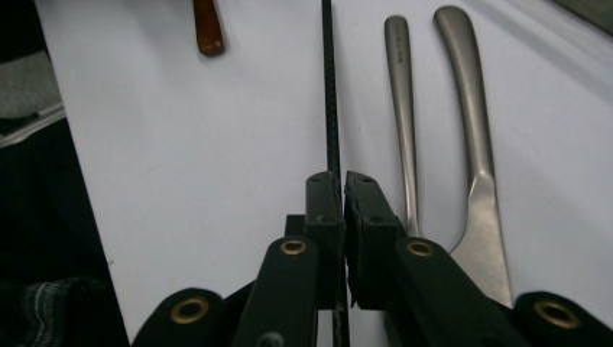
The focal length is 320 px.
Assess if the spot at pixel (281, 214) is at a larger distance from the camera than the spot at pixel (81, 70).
no
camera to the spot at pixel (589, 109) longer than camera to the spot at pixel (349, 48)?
no
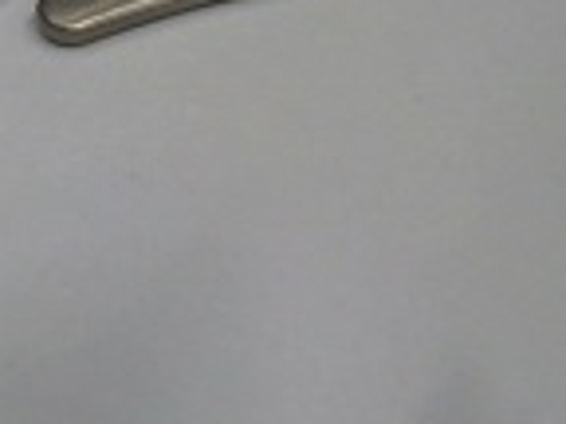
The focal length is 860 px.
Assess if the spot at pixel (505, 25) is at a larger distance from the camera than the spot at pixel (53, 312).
yes
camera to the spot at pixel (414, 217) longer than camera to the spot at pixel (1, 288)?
yes
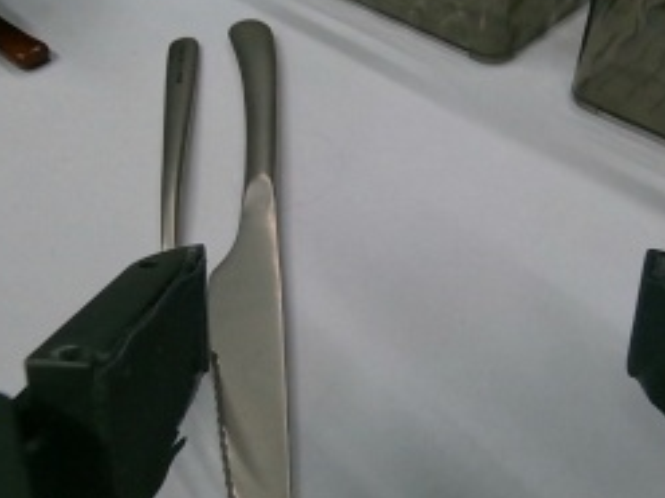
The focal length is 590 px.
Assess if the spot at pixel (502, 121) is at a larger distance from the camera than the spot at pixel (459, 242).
yes
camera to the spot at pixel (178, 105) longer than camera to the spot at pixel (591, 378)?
yes
